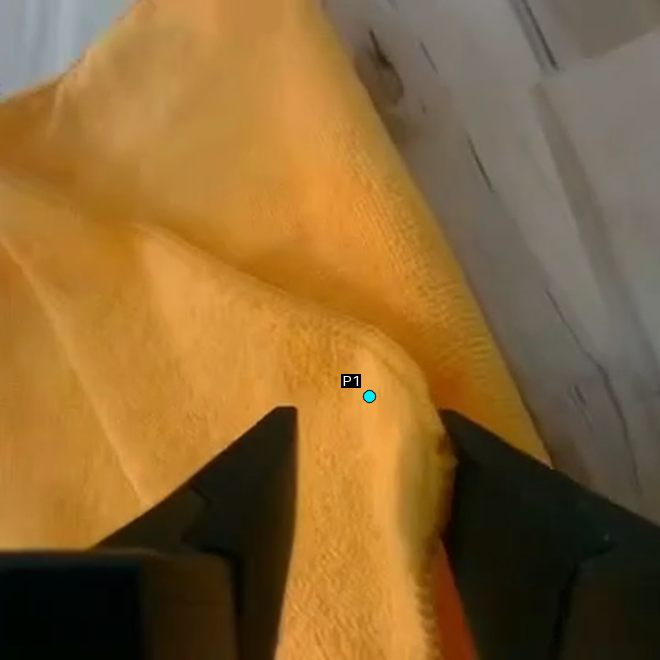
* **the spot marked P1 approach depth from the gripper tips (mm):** 23
